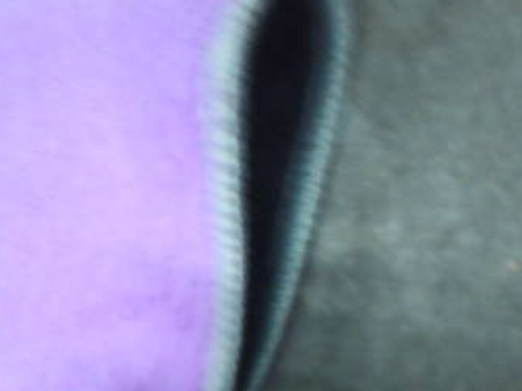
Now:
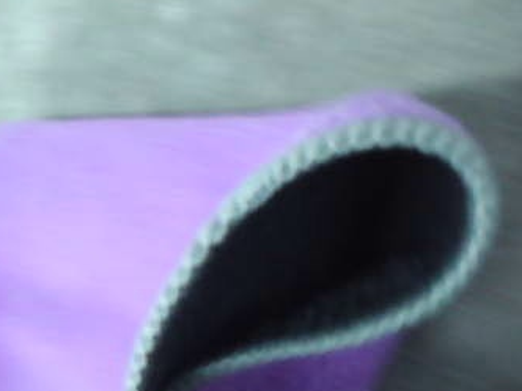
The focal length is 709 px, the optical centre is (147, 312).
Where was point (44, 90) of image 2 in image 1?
out of view
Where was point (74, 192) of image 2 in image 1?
out of view
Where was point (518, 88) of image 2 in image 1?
out of view
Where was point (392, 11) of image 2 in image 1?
out of view
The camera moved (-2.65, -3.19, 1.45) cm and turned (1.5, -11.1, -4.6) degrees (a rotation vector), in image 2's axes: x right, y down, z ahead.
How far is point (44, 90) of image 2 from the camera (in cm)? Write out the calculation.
In image 1: out of view, so can't triangulate
Depth ≈ 29.1 cm
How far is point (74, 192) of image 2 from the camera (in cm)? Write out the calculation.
In image 1: out of view, so can't triangulate
Depth ≈ 22.6 cm
